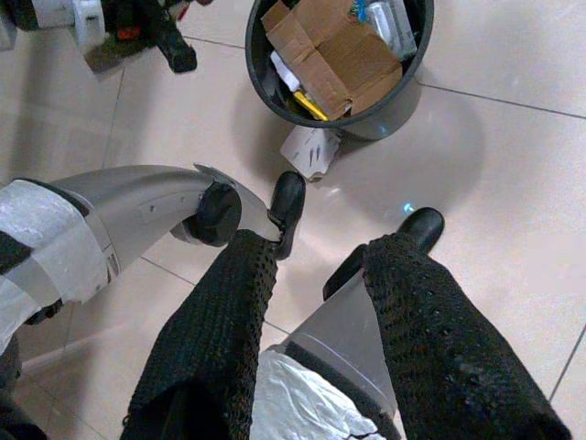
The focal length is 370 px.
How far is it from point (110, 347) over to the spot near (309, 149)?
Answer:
727 mm.
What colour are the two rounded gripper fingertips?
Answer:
The gripper fingertips are black.
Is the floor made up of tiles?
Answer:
Yes, the floor is tiled.
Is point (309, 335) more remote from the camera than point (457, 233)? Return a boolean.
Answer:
False
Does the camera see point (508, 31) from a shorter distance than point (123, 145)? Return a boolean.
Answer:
True
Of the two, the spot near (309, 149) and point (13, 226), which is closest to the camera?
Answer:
Point (13, 226).
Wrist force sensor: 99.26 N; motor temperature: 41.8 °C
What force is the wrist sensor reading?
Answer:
The wrist force sensor is reading 99.26 N.
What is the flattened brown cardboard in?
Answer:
The brown cardboard is in a round, dark bin.
